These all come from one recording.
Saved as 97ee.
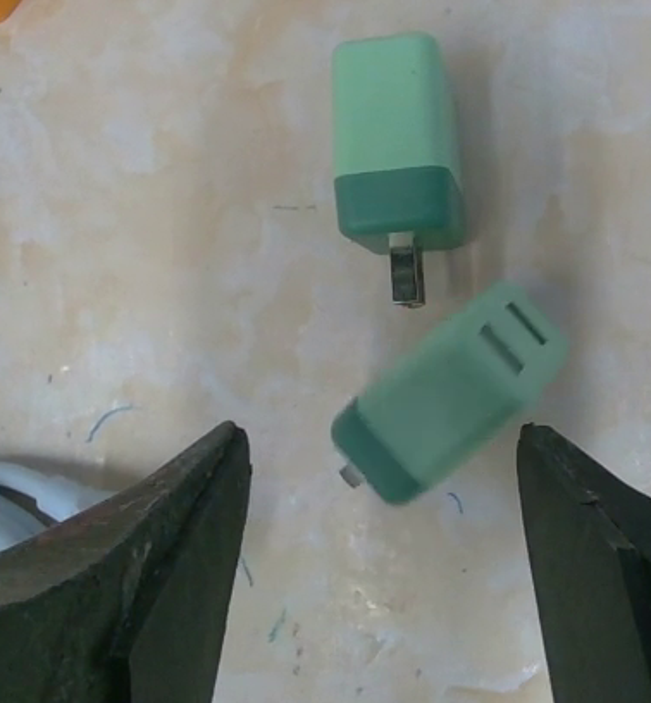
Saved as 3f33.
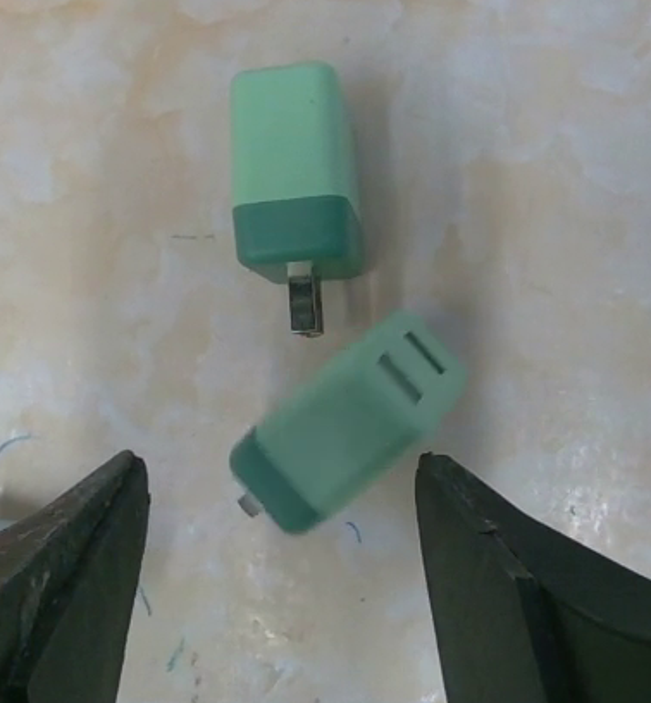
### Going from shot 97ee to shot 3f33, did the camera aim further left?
no

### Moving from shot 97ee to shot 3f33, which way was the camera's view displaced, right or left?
right

